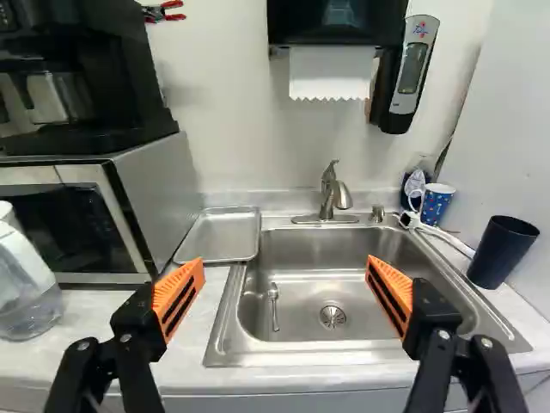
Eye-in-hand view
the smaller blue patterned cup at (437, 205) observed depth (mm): 688
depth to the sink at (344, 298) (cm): 74
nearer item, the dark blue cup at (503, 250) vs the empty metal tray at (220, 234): dark blue cup
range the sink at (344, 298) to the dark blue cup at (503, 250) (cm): 46
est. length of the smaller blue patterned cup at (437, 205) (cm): 15
